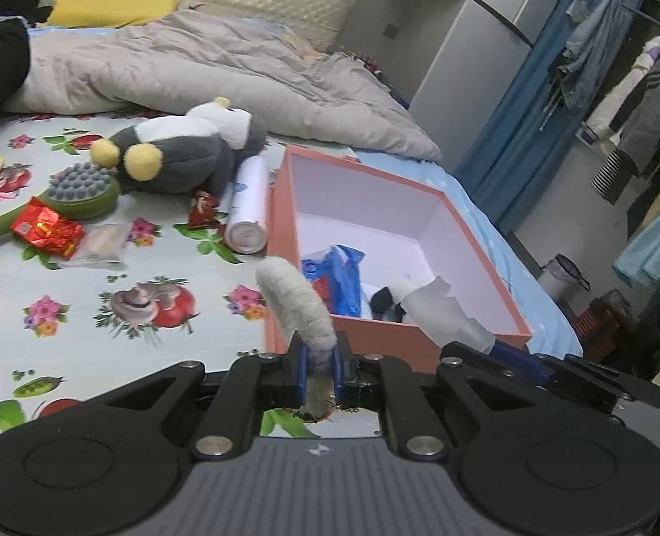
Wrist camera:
**Question:** What distance is the spot at pixel (x=394, y=380) from the camera at, in mm?
**Answer:** ~92 millimetres.

**Question:** What distance is the spot at pixel (x=83, y=61) from the camera at, in mm?
**Answer:** ~542 millimetres.

**Question:** What distance is the spot at pixel (x=323, y=115) from the camera at, in mm?
**Answer:** ~828 millimetres.

**Question:** What distance is the spot at pixel (x=165, y=168) from the camera at, in mm?
**Answer:** ~421 millimetres.

**Question:** What distance is the spot at pixel (x=581, y=193) from the camera at, in mm?
**Answer:** ~1876 millimetres.

**Question:** What distance is the spot at pixel (x=120, y=262) from the camera at, in mm?
**Answer:** ~395 millimetres.

**Question:** Work out how far the spot at pixel (x=323, y=115) is from the spot at pixel (x=394, y=380). Answer in mm.
**Answer:** ~842 millimetres.

**Question:** How much distance separates the camera from the spot at pixel (x=507, y=167), in mm?
**Answer:** ~2182 millimetres.

